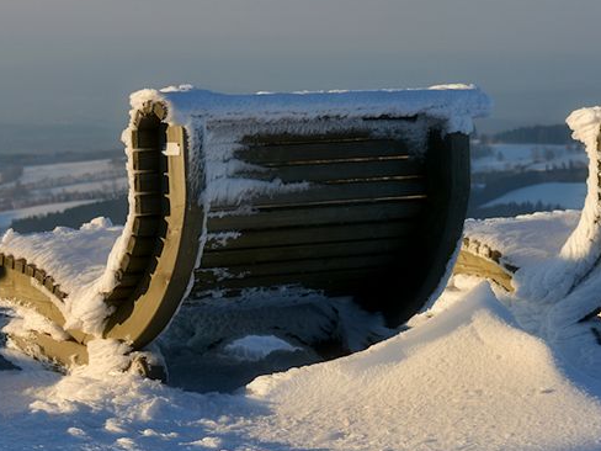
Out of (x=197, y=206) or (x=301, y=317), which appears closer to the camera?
(x=197, y=206)

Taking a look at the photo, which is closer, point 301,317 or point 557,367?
point 557,367

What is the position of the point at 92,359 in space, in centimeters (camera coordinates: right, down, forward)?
(-100, 64, 687)

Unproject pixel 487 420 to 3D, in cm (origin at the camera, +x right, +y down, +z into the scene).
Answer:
(72, 75, 544)

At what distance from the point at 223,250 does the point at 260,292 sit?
19.6 inches

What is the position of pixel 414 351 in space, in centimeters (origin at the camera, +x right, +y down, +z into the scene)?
(49, 54, 611)

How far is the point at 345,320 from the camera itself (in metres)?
7.37

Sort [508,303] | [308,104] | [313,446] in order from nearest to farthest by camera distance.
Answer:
[313,446] → [308,104] → [508,303]

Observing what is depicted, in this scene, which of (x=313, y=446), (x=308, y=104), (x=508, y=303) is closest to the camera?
(x=313, y=446)

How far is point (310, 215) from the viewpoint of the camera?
663 cm

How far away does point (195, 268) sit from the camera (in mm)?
6283

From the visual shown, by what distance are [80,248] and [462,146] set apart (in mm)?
2074

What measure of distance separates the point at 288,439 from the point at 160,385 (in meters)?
1.15

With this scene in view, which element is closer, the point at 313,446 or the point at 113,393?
the point at 313,446

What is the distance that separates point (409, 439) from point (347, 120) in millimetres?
1755

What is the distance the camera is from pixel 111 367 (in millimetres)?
6720

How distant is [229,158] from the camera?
245 inches

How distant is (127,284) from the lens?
6.60 metres

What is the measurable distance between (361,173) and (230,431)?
1569 millimetres

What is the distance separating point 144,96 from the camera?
19.9ft

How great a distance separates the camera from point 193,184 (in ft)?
19.9

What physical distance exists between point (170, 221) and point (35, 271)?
50.0 inches

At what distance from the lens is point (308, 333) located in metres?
7.36
